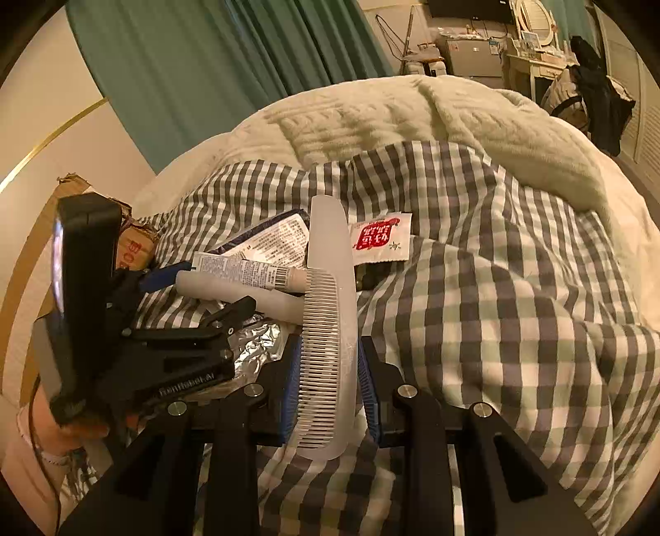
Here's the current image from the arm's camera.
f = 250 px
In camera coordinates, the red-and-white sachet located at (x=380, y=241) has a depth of 203 millimeters.
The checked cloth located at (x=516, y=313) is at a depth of 94 millimeters.
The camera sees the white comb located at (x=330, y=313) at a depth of 128 millimeters.
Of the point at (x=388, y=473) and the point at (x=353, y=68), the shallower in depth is the point at (x=388, y=473).
